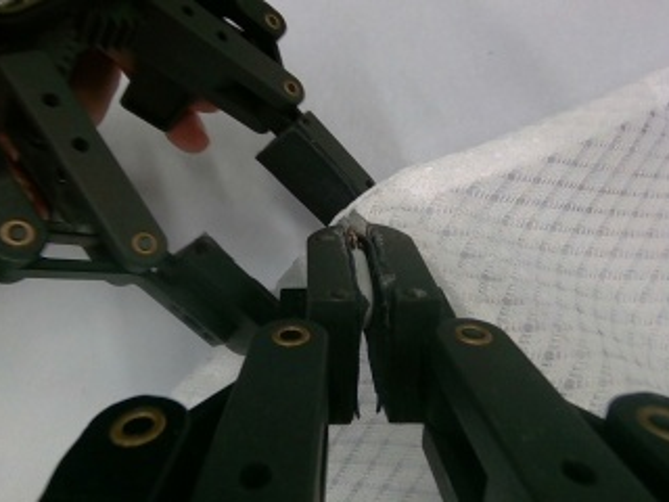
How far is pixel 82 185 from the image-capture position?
0.089m

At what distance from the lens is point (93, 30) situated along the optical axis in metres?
0.112

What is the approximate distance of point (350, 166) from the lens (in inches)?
5.42

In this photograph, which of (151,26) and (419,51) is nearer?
(151,26)

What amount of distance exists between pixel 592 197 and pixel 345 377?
0.370 ft

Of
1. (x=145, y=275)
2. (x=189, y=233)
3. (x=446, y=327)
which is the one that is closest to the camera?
(x=446, y=327)

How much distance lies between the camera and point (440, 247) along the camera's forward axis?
0.472ft

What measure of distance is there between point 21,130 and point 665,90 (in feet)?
0.613

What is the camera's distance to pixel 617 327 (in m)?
0.129

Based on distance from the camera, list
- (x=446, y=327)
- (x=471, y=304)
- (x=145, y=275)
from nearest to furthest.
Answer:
1. (x=446, y=327)
2. (x=145, y=275)
3. (x=471, y=304)

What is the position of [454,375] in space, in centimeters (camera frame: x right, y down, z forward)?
(1.6, 1.6, 6.0)

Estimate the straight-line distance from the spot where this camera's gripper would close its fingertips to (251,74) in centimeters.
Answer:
6.4

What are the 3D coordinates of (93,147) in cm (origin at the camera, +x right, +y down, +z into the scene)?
(-5.0, -2.1, 9.2)

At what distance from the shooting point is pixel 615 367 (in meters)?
0.125

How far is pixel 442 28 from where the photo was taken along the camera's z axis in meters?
0.195

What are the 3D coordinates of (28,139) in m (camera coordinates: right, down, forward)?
(-0.063, -0.023, 0.092)

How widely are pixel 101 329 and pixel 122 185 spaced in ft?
0.358

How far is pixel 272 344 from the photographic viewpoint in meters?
0.064

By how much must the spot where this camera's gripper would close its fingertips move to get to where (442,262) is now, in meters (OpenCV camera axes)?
(0.026, -0.003, 0.030)

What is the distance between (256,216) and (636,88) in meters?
0.144

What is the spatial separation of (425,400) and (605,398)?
76 millimetres

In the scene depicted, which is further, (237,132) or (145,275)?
(237,132)

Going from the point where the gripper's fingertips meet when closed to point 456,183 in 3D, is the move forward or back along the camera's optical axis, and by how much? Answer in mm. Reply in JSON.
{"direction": "forward", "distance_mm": 36}

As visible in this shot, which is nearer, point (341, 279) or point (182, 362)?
point (341, 279)

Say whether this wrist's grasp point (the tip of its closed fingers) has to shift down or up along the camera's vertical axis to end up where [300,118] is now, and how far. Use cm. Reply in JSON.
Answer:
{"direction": "up", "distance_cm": 4.5}

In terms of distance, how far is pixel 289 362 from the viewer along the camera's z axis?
0.060 meters
